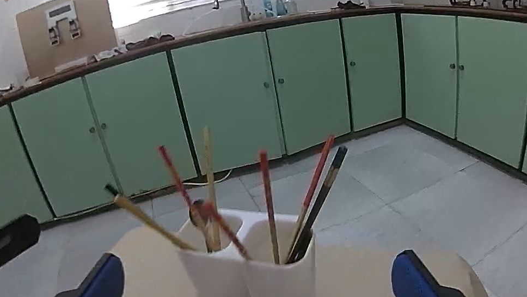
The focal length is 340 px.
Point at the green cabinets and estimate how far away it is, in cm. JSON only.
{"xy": [312, 82], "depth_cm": 178.6}
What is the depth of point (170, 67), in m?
1.554
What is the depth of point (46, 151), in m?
1.489
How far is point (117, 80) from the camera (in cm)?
149.4
